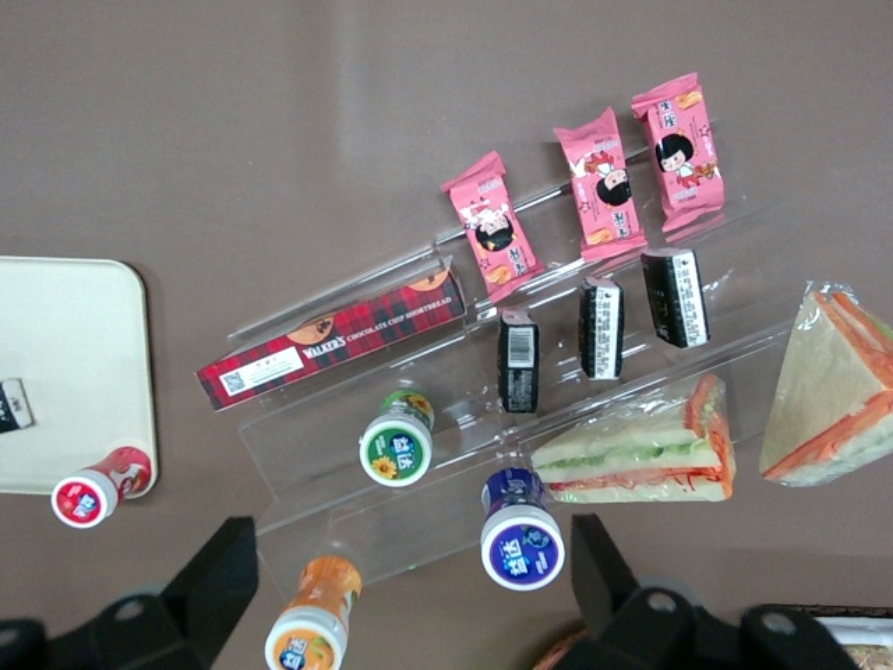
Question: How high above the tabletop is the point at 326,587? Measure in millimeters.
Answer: 178

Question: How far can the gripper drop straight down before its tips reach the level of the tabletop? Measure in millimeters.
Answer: 410

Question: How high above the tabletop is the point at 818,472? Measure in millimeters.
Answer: 185

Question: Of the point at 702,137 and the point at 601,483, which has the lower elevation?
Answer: point at 702,137

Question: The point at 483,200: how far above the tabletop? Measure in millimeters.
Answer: 65

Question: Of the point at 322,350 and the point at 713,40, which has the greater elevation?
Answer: point at 322,350

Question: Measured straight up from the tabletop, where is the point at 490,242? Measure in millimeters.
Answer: 65

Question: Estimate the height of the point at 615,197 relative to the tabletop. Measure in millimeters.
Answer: 66

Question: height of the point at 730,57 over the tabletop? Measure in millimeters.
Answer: 0

